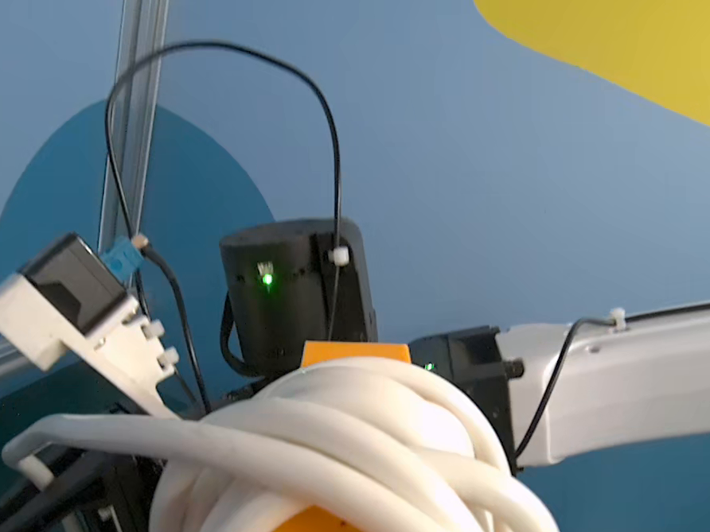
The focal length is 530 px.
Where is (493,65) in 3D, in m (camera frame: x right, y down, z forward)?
(0.134, -0.174, 0.570)

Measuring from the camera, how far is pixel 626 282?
0.57 m

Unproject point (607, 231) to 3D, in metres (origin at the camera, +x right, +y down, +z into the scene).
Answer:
(0.259, -0.028, 0.570)

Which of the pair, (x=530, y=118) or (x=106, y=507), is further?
(x=530, y=118)

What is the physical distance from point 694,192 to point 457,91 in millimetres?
249

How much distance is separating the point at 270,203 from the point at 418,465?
0.57 m

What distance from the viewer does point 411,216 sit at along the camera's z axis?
61.1cm

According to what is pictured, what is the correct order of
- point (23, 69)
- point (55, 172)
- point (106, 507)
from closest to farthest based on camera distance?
1. point (106, 507)
2. point (23, 69)
3. point (55, 172)

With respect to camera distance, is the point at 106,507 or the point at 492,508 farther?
the point at 106,507

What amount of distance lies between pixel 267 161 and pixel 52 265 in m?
0.46

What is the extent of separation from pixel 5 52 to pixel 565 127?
0.51m

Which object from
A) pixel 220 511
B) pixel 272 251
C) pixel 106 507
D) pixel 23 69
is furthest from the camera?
pixel 23 69

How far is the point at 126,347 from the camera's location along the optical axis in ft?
0.65

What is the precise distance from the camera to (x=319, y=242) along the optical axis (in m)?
0.24

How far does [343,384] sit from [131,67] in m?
0.61

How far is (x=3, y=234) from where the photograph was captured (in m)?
0.55

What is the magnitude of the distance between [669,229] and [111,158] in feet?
2.00

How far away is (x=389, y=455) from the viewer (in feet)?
0.29

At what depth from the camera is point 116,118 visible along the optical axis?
0.64 metres

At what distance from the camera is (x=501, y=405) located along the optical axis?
9.69 inches

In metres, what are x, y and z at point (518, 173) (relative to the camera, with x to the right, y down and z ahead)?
(0.167, -0.082, 0.580)

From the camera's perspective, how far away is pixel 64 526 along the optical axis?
0.18 m

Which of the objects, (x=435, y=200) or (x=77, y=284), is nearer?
(x=77, y=284)
